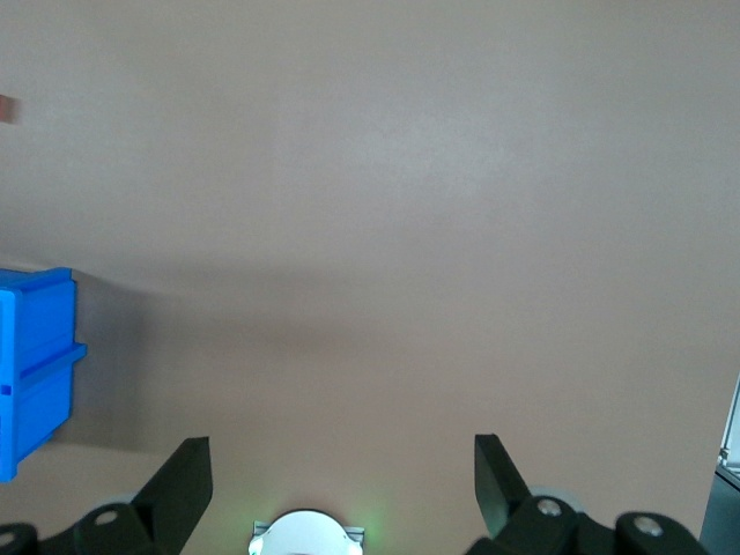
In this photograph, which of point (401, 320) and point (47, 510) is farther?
point (47, 510)

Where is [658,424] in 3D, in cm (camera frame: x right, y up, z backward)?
(46.7, -23.8, -72.4)

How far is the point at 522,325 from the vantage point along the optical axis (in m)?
0.691

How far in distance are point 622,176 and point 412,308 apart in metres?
0.365

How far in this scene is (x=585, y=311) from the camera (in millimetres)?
688

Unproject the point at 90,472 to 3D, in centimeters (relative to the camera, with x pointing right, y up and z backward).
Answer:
(-46.0, -31.5, -72.2)

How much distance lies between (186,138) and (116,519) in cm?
62.4

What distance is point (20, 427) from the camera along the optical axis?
0.565 m

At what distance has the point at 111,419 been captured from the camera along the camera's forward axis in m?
0.706

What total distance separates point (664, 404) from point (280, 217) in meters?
0.677

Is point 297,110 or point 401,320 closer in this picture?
point 297,110

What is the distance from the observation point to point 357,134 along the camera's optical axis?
0.636 m

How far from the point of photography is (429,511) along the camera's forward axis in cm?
74.6

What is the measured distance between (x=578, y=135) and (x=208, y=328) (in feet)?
2.028

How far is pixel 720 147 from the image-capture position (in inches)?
25.49

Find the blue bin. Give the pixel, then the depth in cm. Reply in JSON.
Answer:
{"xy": [35, 370], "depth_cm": 58.2}

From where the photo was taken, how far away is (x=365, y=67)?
0.620 meters
